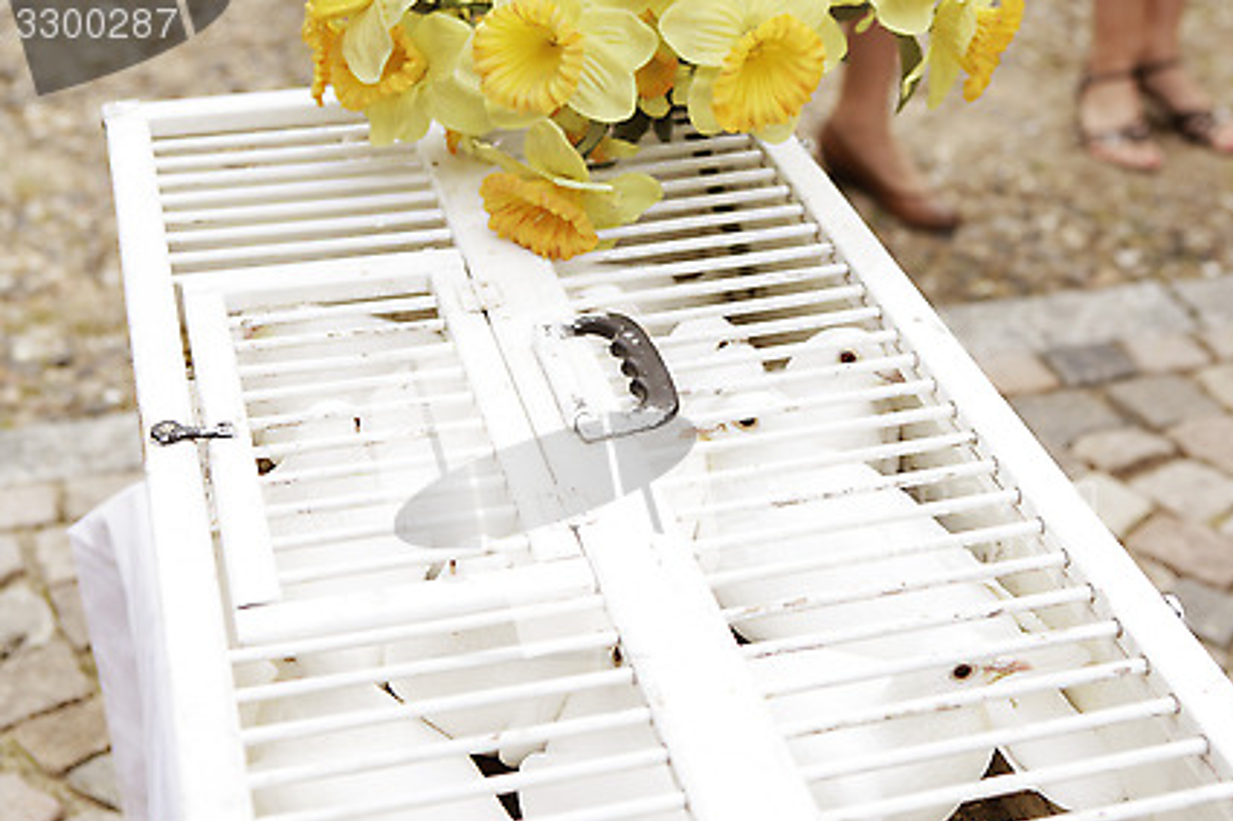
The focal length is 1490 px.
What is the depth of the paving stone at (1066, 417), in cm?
261.9
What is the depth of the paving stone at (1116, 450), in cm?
254.9
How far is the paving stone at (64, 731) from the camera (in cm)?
197.5
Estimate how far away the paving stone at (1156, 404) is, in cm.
267.4
